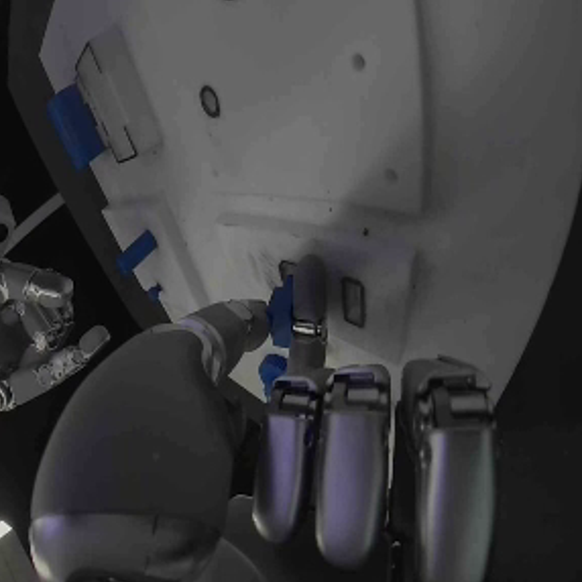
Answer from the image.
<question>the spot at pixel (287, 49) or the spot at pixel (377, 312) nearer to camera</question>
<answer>the spot at pixel (287, 49)</answer>
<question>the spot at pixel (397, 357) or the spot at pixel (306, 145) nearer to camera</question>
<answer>the spot at pixel (306, 145)</answer>
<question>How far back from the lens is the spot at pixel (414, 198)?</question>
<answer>~8.7 cm</answer>
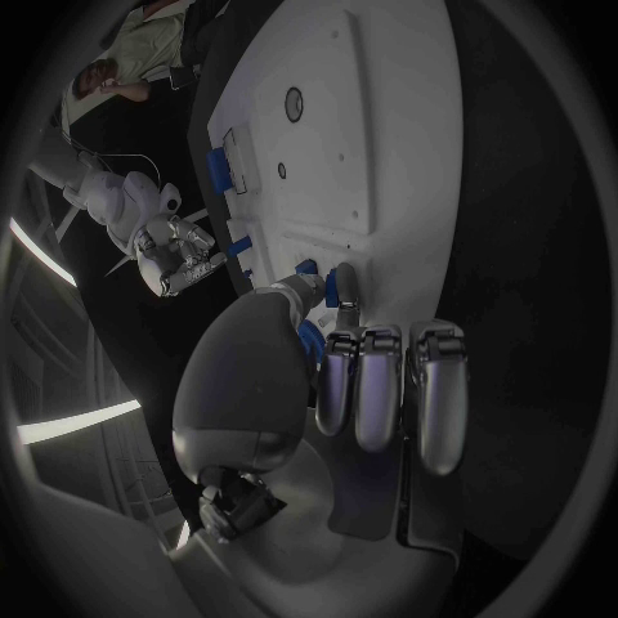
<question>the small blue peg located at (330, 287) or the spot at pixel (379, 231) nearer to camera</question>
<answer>the spot at pixel (379, 231)</answer>
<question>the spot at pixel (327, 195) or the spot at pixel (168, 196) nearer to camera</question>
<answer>the spot at pixel (327, 195)</answer>
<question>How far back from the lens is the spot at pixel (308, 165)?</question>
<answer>~11.3 cm</answer>
